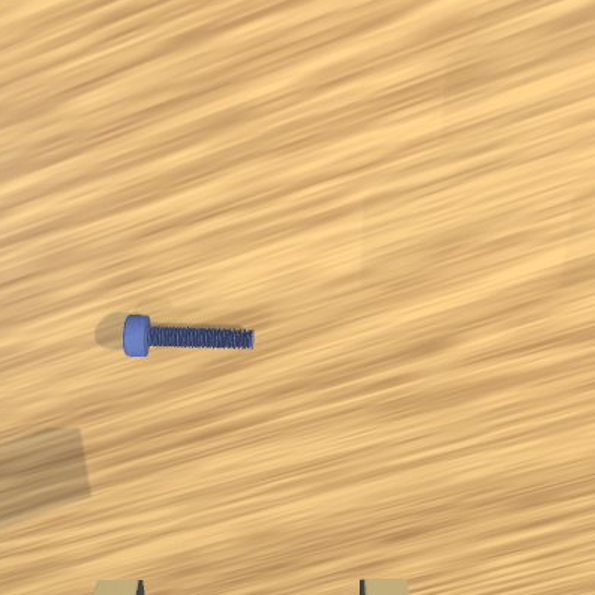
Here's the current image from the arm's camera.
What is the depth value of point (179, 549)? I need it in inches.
Point (179, 549) sits about 9.0 in away.
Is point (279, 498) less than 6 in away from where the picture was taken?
no
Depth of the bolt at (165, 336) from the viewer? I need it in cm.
Maybe 18.6 cm.
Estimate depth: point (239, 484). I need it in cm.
That's 21.6 cm.
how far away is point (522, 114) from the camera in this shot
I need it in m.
0.167 m, roughly.
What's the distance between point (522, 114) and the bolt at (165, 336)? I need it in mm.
That's roughly 91 mm.
